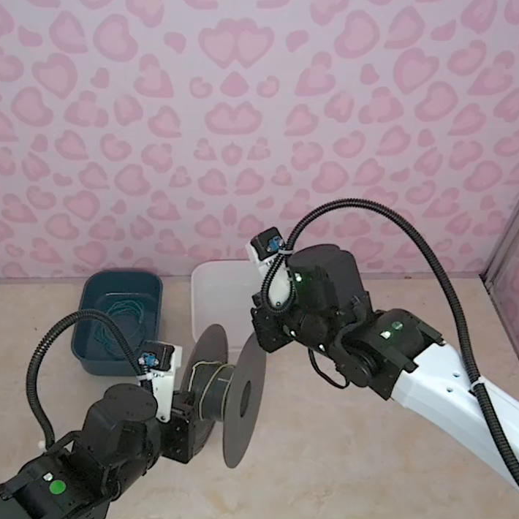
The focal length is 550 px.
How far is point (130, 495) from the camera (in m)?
0.917
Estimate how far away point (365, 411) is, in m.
1.021
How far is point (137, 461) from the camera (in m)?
0.599
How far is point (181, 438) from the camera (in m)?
0.649
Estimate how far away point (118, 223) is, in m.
1.154
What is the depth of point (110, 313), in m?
1.144
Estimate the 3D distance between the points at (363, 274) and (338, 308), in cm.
74.4
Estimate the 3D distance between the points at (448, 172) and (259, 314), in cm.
63.3
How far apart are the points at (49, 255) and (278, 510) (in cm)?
72.6
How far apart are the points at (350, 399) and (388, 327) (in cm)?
52.5
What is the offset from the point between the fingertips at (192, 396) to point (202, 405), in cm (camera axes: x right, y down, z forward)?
1.3, 1.5, 2.2
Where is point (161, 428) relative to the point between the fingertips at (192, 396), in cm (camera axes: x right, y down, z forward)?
-3.5, 2.4, -10.9
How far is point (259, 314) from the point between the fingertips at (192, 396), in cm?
15.6
